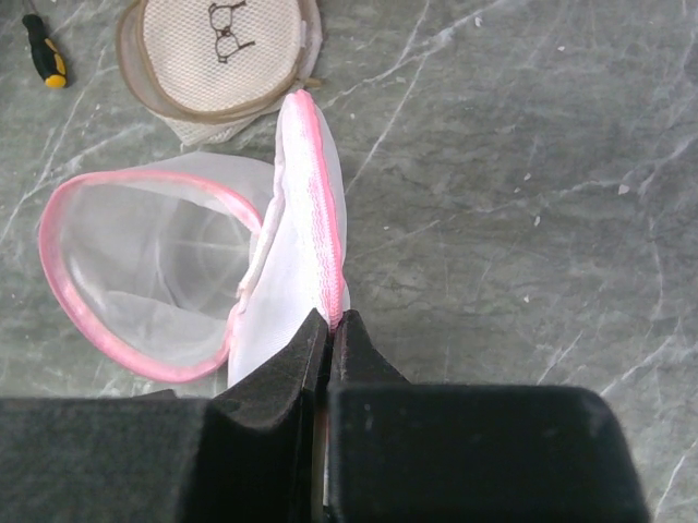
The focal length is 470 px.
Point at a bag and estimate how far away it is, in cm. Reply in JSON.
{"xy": [216, 57], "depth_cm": 43.5}
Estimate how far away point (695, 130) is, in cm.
38.9
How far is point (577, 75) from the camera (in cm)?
40.7
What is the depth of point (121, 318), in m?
0.363
